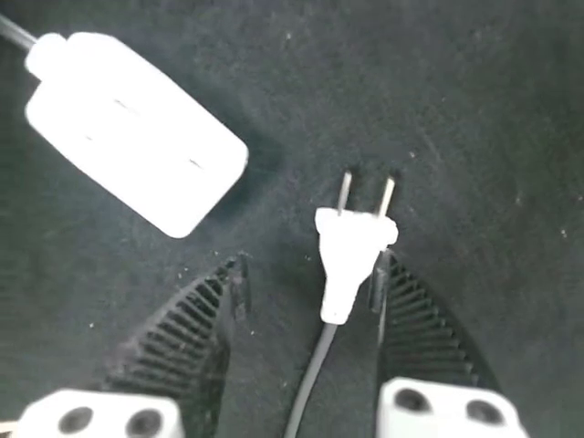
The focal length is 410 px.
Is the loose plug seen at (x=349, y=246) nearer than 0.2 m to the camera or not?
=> Yes
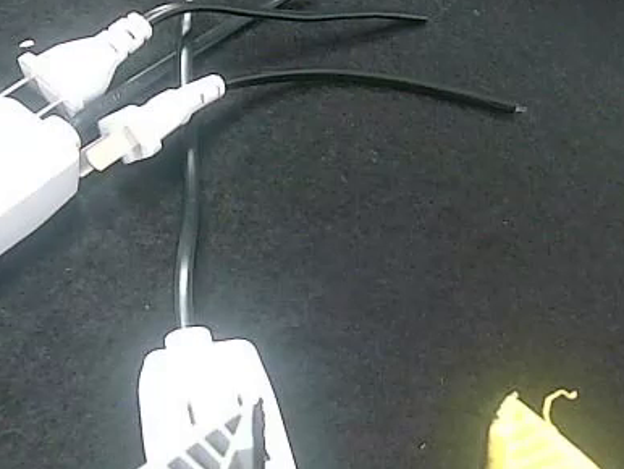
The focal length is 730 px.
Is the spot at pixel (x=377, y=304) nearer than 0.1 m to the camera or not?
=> No
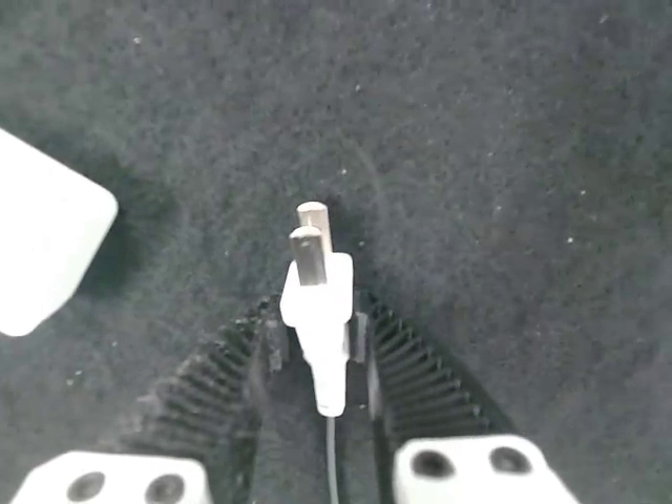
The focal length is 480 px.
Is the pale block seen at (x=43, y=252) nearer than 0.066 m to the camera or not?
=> No
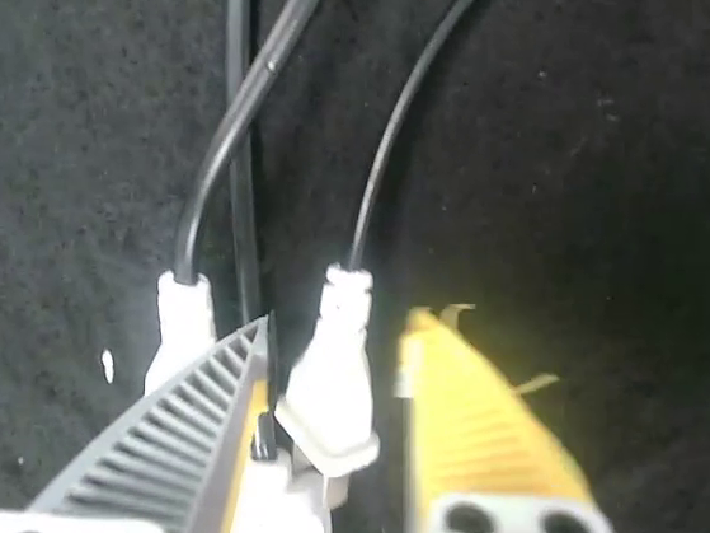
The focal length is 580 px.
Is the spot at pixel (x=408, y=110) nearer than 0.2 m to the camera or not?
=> Yes
